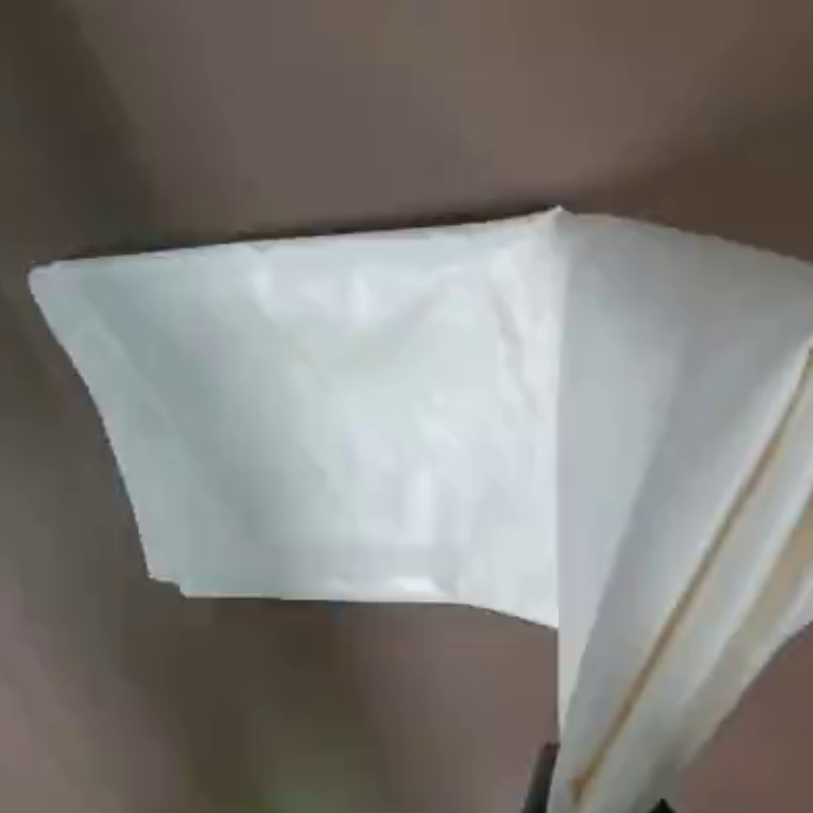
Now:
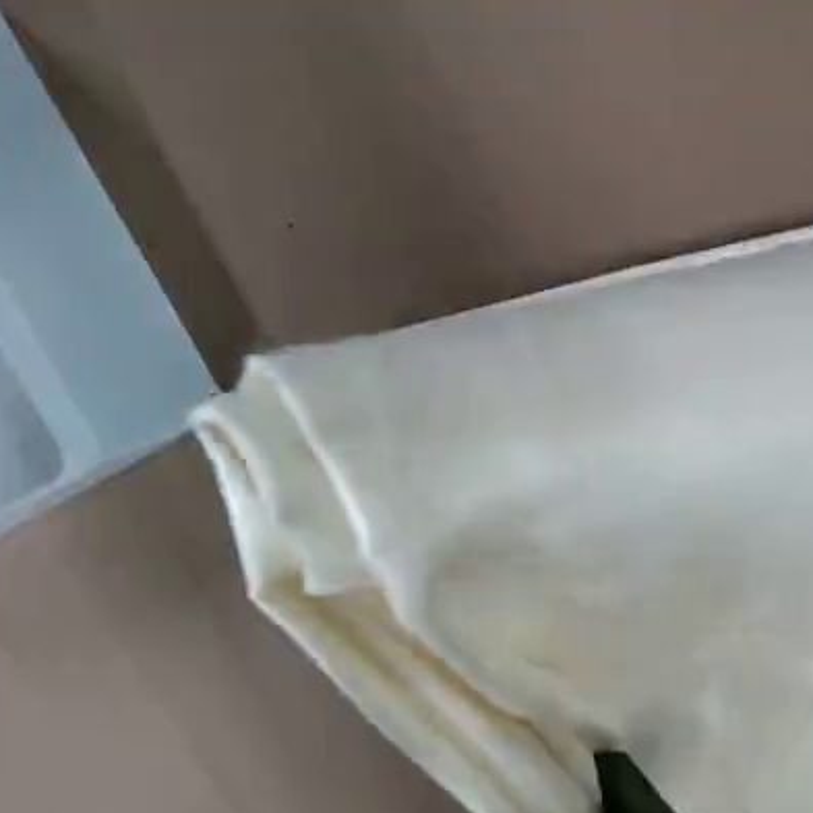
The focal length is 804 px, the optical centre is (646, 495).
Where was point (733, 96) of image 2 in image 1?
[307, 135]
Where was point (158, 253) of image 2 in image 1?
out of view
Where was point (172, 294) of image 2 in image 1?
out of view
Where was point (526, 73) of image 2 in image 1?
[165, 83]
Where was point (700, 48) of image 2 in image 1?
[284, 96]
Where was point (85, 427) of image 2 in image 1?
out of view
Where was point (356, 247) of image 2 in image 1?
[45, 182]
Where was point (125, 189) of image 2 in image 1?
out of view
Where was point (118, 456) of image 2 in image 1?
out of view
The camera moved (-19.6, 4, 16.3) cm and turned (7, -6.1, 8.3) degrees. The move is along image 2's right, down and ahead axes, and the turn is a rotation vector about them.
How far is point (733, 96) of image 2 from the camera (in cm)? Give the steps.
In image 1: (307, 135)
Lens distortion: small
Without the rotation = (307, 135) rotated by (-7, 6.1, -8.3) degrees = (378, 300)
Disparity in x = 378 - 733 = -355 px
Pixels from centre = 378 - 646 = -268 px
Depth = (focal length * move right - pixels from centre * move ahead) / disparity = (804 * (-19.6) - (-268) * 16.3) / (-355) = (-15758.4 - (-4368.4)) / (-355) = -11390 / (-355) = 32.1 cm
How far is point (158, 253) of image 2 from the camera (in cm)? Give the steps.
In image 1: out of view, so can't triangulate
Estimated depth: about 40.7 cm
